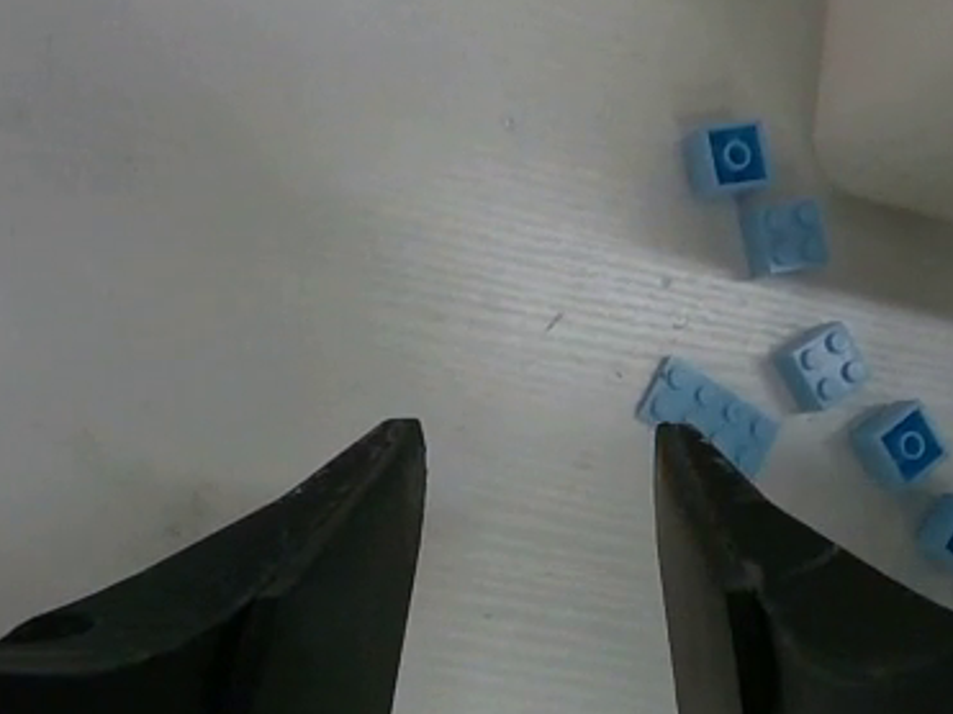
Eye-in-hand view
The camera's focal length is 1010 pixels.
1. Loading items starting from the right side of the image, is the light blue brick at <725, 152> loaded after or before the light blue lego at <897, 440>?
after
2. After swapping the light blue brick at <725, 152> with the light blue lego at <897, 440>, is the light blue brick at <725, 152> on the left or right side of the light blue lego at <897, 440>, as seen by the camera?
right
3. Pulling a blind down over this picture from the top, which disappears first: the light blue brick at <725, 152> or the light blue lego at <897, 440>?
the light blue brick
